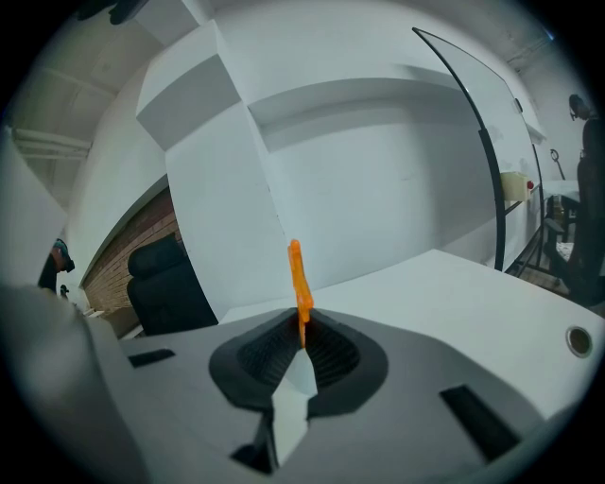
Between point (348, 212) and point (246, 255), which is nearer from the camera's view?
point (246, 255)

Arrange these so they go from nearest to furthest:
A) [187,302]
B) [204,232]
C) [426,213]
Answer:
[204,232] < [187,302] < [426,213]

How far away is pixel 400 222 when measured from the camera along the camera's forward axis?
0.585 m

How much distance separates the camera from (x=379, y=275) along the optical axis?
1.339 feet

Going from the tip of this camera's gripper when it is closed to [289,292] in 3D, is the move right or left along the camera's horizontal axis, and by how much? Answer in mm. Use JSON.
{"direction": "left", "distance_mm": 36}

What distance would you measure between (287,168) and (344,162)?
247 millimetres

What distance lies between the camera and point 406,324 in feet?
0.686

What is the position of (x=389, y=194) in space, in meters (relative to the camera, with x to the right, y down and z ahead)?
(0.393, -0.206, 0.567)

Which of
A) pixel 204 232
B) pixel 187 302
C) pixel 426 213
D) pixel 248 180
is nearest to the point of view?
pixel 248 180

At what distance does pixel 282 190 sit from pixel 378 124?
21.97 inches

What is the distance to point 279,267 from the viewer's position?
1.496 ft

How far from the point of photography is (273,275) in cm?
46.1

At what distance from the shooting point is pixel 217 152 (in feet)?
1.328

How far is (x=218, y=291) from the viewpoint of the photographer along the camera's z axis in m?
0.490

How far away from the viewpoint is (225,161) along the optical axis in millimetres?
409

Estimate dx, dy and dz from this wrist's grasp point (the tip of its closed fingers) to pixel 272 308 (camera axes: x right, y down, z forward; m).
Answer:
(-0.086, 0.162, 0.310)

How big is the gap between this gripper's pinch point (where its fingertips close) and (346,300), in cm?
29.6

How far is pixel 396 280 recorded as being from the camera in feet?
1.159

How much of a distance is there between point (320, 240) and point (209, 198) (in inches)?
18.39

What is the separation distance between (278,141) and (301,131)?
109 mm

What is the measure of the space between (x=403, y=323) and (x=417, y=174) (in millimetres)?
678

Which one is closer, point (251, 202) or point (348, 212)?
point (251, 202)

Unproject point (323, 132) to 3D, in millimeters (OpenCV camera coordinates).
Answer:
(94, -473, 539)

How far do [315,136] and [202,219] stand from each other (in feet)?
1.870

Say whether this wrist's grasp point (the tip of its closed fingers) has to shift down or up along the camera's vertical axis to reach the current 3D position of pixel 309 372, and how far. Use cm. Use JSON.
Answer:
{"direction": "down", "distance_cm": 16.2}

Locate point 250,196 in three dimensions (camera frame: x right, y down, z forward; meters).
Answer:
(-0.165, -0.138, 0.424)

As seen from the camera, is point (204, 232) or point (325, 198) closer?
point (204, 232)
